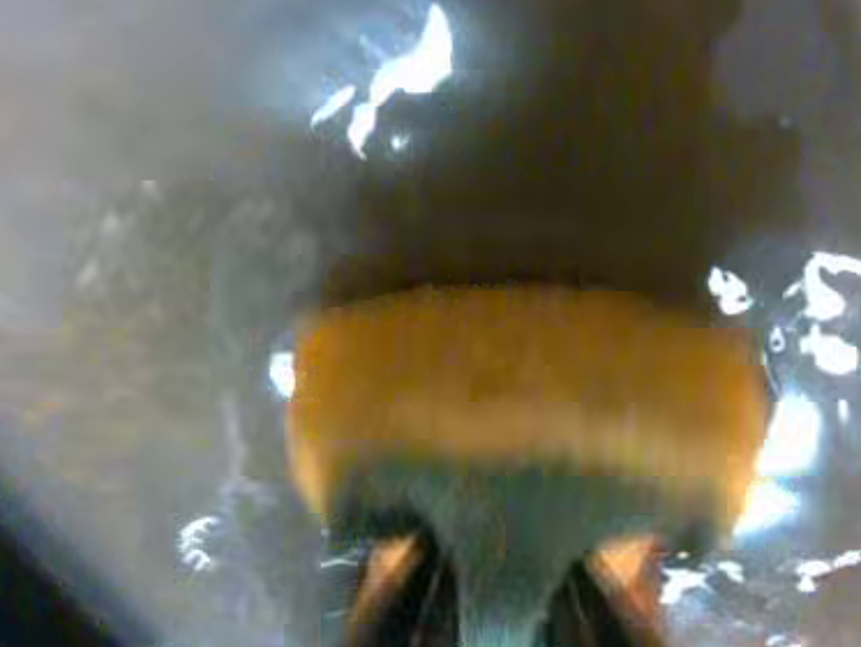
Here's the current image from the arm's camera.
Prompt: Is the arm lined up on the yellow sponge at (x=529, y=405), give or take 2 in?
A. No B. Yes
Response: B.

